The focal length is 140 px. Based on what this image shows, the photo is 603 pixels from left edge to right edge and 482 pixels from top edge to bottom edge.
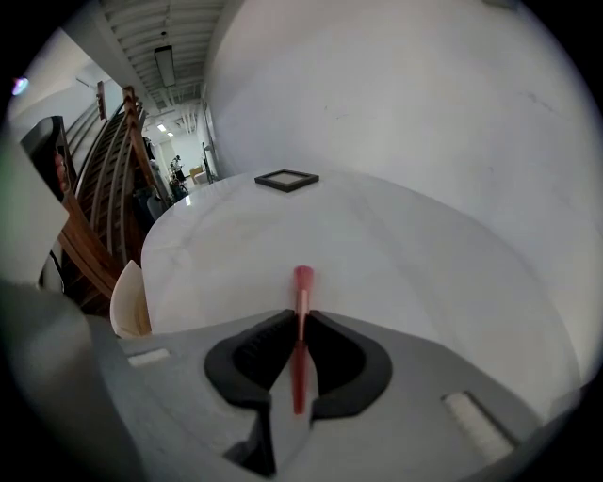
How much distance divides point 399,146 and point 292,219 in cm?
37.7

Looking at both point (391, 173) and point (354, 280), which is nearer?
point (354, 280)

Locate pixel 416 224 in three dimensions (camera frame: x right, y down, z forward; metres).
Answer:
(0.203, -0.025, 0.211)

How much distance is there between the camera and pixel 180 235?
229mm

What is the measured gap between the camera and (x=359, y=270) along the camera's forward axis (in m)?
0.15

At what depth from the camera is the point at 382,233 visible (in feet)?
0.64

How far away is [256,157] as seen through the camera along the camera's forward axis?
107.5 centimetres

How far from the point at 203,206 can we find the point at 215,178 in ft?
14.00

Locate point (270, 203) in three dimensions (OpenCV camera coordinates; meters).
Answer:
(-0.067, -0.074, 0.294)

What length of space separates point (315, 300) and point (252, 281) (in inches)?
2.73

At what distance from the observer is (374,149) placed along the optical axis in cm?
37.4

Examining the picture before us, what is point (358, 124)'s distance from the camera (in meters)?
0.37

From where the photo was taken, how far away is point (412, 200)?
0.29m

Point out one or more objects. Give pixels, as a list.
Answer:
- slim red makeup stick [300, 362]

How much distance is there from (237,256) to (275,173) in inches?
14.21

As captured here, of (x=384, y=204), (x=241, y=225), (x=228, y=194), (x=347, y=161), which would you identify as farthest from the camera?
(x=347, y=161)

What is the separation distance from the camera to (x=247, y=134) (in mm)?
1027

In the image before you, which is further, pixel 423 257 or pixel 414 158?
pixel 414 158
